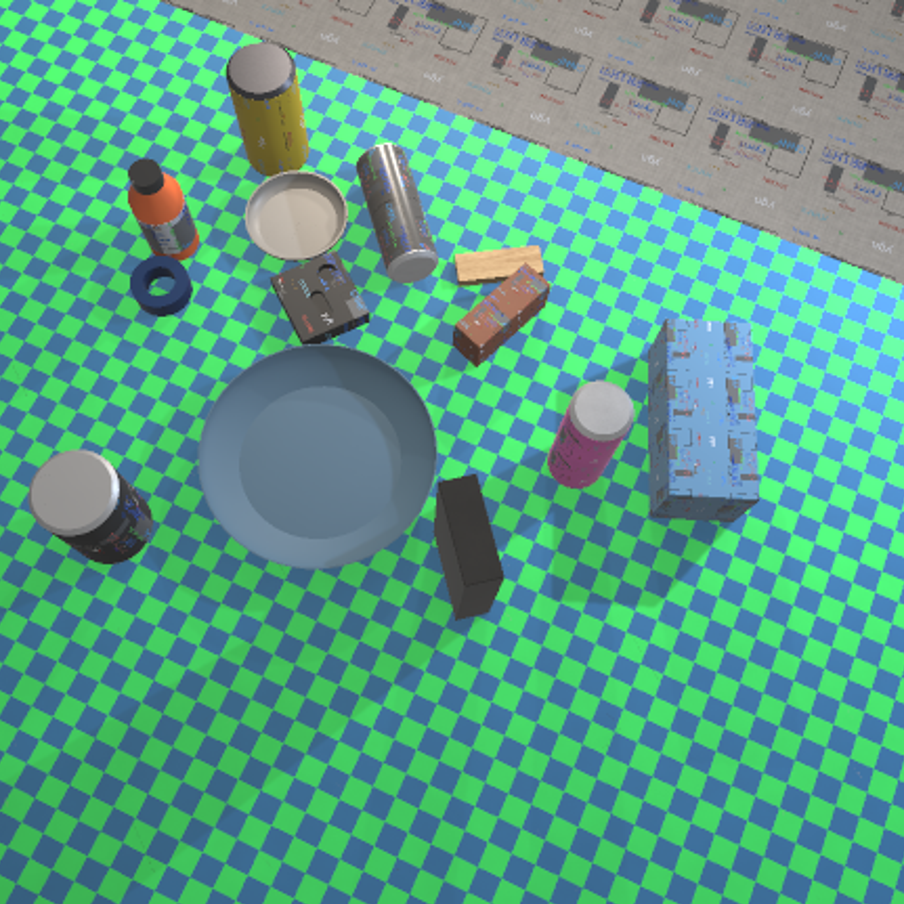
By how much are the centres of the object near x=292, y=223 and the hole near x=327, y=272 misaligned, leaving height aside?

0.075m

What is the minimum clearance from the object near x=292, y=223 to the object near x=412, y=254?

0.019m

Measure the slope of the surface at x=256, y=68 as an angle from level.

0 deg

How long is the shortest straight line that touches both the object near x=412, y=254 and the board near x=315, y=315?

0.033m

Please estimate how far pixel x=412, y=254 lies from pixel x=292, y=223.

0.147m

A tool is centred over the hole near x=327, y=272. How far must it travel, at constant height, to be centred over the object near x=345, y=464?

0.194m

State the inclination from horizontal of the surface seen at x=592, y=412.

0 deg

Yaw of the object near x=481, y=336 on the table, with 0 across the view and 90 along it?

45 deg

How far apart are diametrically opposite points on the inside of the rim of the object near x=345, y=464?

0.218m

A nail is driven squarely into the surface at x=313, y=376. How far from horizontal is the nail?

64 deg

